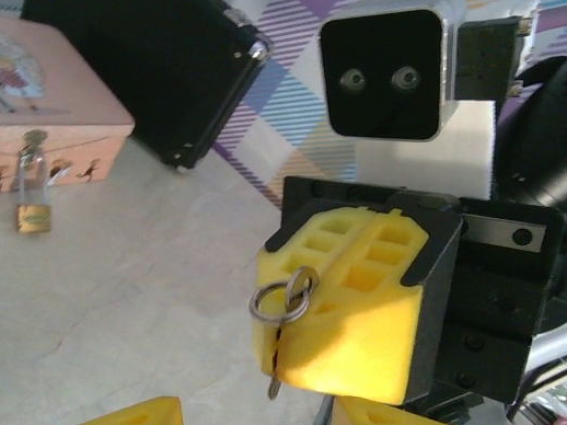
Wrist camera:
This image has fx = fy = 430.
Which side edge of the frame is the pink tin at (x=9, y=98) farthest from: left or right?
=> right
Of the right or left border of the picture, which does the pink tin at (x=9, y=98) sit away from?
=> right
